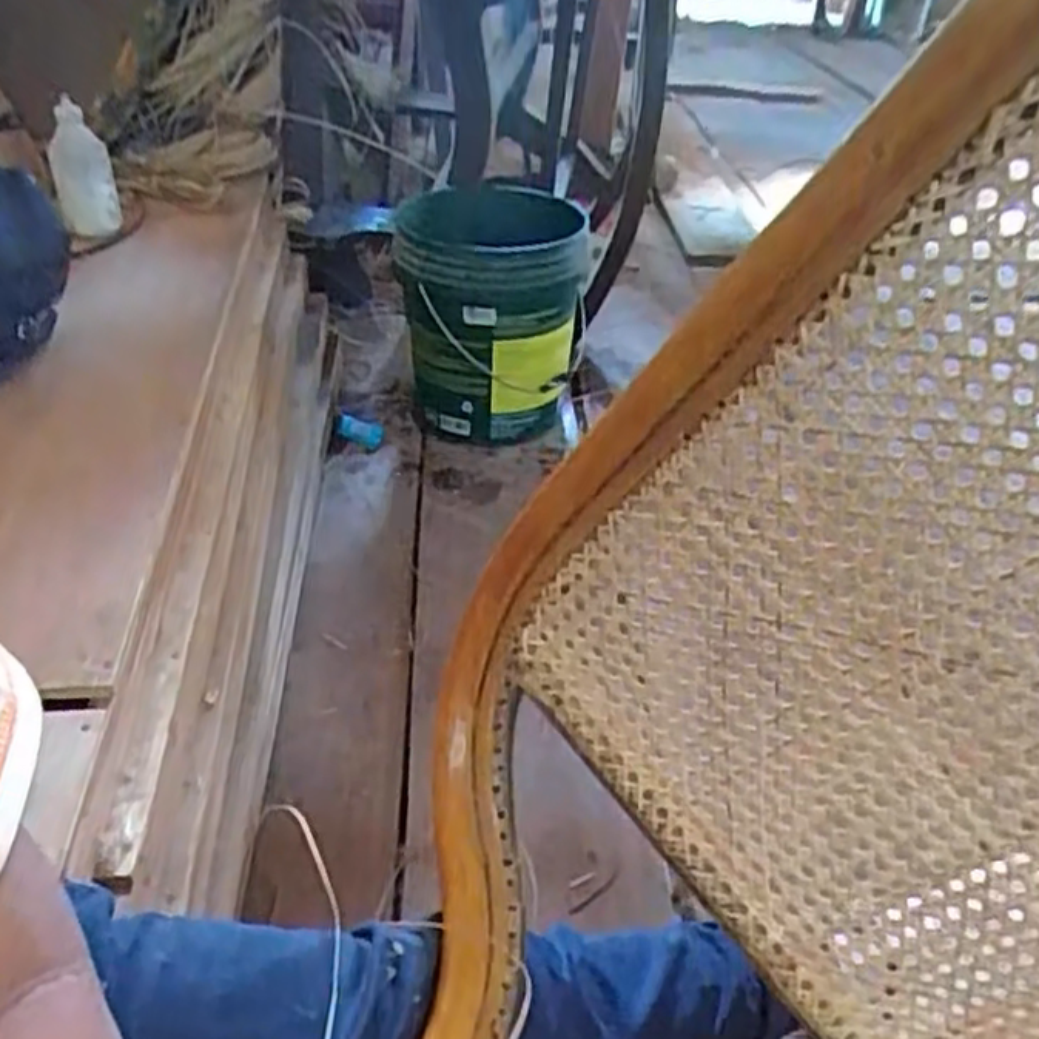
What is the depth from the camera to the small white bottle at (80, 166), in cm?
129.0
